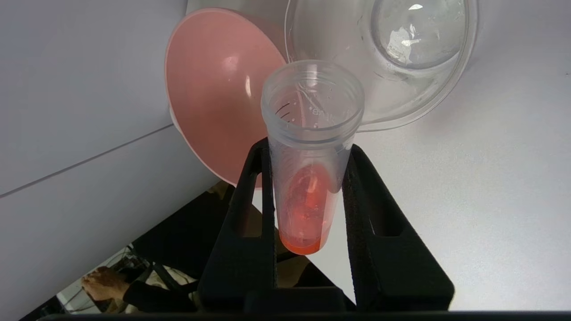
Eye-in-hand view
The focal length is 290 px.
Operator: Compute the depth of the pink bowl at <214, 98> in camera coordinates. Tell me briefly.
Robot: Depth: 29cm.
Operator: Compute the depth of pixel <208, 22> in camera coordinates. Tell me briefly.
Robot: Depth: 22cm.
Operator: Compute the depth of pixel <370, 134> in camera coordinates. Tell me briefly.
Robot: Depth: 26cm.
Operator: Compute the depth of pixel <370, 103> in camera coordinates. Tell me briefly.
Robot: Depth: 25cm.
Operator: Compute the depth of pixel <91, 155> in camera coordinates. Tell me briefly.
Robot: Depth: 35cm.
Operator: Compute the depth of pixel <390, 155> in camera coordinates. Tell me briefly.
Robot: Depth: 26cm.
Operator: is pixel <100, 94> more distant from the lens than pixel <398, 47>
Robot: yes
